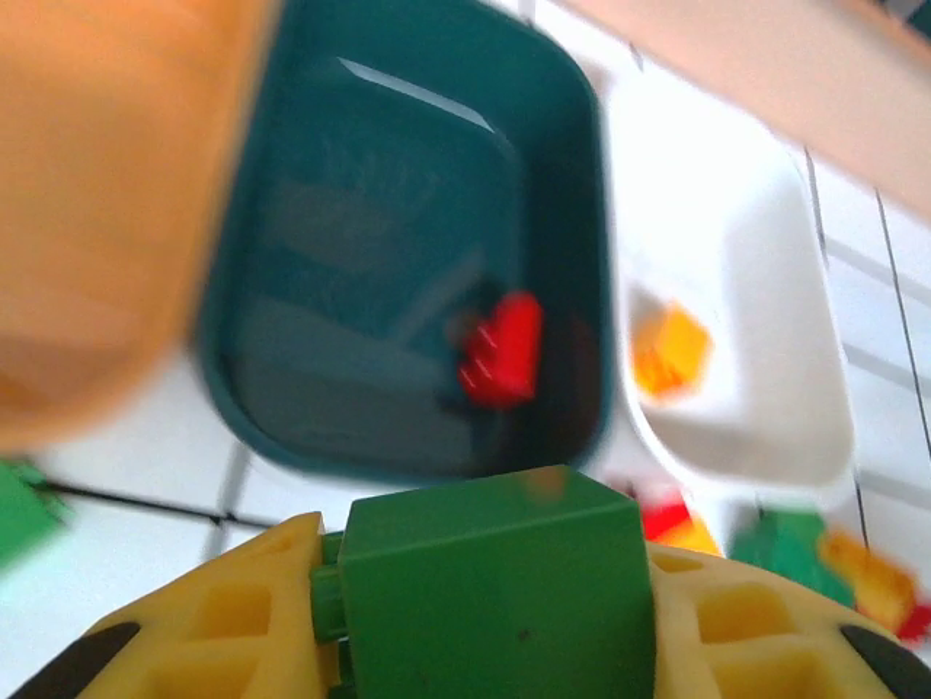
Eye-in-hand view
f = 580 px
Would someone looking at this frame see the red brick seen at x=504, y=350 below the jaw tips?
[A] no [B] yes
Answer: A
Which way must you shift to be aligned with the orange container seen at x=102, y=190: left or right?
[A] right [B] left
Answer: B
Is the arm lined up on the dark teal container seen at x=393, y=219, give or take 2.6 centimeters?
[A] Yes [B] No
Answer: B
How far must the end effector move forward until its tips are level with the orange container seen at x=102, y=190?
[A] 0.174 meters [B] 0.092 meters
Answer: A
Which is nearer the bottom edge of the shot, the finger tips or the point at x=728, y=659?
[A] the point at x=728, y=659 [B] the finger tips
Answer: A
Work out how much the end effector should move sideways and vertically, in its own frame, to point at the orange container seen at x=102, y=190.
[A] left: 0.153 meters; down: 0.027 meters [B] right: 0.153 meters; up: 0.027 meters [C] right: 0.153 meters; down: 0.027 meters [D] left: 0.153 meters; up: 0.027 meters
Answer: D
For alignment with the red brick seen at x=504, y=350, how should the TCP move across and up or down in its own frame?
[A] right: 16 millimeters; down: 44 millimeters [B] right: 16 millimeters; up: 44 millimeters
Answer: A
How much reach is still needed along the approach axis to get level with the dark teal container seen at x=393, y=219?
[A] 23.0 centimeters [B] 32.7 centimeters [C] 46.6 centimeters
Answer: A
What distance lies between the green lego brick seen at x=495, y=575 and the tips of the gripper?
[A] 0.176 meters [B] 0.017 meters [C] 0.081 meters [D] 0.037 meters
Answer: D
